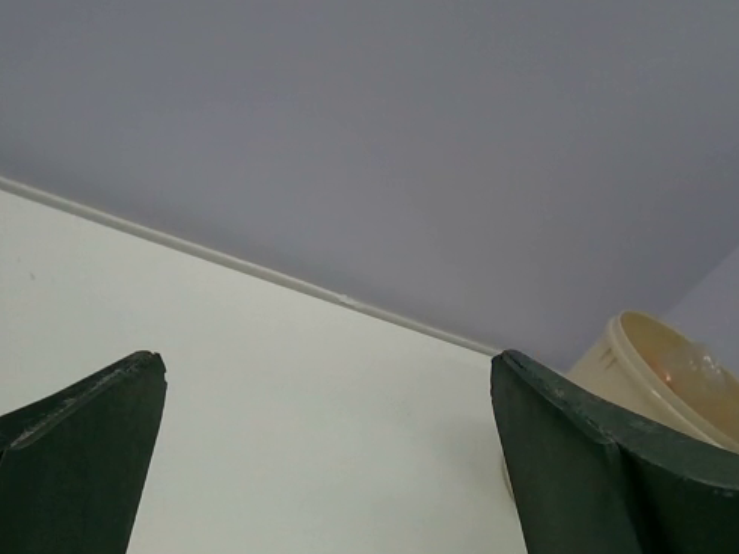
Measured point to point, the spot at pixel (680, 32) and the bin at (649, 378) are 44.3 centimetres apart.
From where the picture was taken, the bin at (649, 378) is about 60.3 centimetres away.
Between the spot at pixel (712, 507) and the spot at pixel (619, 195), the nearer to the camera turns out to be the spot at pixel (712, 507).
The distance between the lens and the spot at pixel (39, 213) is 67.8 centimetres.
